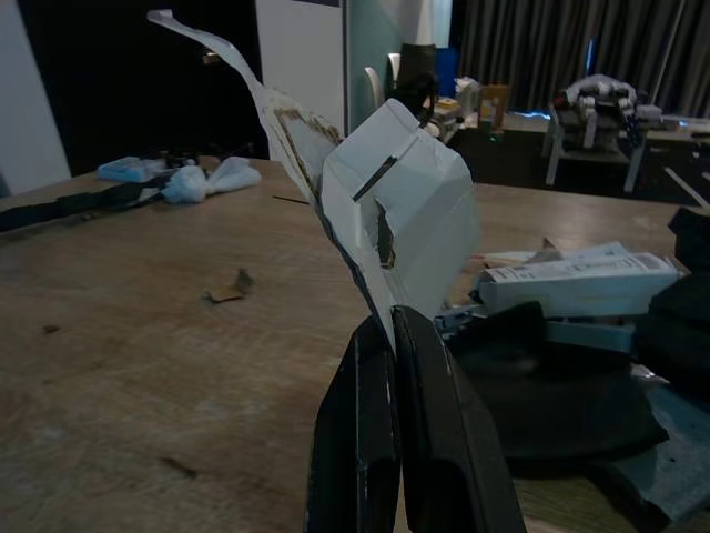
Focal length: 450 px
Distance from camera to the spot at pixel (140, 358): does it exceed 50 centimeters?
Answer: No
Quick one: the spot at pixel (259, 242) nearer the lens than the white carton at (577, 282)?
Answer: No
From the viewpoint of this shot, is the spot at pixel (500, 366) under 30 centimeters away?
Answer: Yes
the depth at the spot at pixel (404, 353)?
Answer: About 8.3 centimeters
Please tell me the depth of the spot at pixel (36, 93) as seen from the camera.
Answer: About 91.2 centimeters
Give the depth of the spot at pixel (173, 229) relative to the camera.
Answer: About 48.6 centimeters
